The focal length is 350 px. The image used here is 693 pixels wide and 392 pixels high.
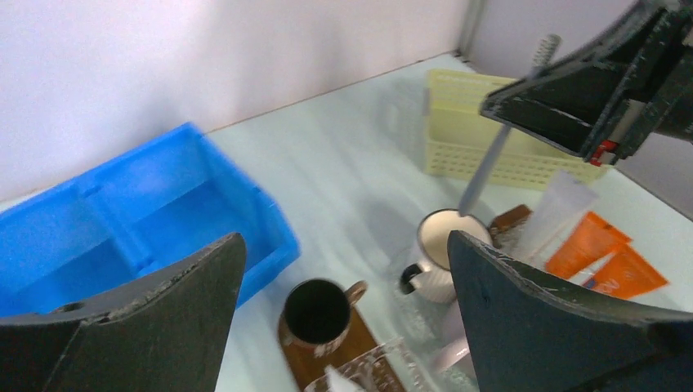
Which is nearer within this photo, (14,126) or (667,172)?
(14,126)

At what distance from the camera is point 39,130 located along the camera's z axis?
20.55 inches

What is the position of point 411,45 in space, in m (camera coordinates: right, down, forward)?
(0.145, -0.352, 0.816)

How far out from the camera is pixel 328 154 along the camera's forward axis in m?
0.64

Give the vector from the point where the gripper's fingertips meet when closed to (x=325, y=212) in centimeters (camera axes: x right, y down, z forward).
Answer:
(-3.5, 0.7, 40.5)

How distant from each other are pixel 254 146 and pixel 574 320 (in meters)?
0.63

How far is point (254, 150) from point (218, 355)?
54.9cm

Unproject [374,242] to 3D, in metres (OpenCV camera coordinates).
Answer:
(0.038, 0.068, 0.522)

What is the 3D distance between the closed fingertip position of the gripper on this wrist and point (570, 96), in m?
0.20

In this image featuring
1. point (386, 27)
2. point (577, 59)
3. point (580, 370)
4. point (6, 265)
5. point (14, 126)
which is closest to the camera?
point (580, 370)

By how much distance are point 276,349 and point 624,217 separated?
0.58m

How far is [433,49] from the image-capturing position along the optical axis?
865 mm

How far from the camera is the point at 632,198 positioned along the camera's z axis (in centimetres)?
59.6

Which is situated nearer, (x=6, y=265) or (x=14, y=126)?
(x=6, y=265)

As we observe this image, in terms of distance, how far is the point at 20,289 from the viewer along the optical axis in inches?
17.68

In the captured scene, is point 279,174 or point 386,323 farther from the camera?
point 279,174

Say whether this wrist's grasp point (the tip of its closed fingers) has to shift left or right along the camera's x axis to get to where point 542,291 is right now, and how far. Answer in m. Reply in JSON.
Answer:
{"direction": "right", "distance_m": 0.047}

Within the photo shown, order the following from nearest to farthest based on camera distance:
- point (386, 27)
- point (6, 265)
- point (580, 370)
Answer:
1. point (580, 370)
2. point (6, 265)
3. point (386, 27)

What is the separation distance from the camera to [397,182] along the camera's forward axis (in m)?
0.60

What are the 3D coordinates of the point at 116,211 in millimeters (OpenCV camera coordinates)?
(-277, 17, 415)

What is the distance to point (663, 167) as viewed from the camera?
63.2cm

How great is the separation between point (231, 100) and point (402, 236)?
1.340 feet

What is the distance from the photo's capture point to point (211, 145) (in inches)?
18.98

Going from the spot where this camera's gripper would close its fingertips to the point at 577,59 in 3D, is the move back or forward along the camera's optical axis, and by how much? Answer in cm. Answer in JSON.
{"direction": "forward", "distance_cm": 8.5}

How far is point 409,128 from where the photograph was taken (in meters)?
0.69

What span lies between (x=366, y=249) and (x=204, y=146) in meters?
0.27

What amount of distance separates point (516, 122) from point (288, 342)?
1.074 feet
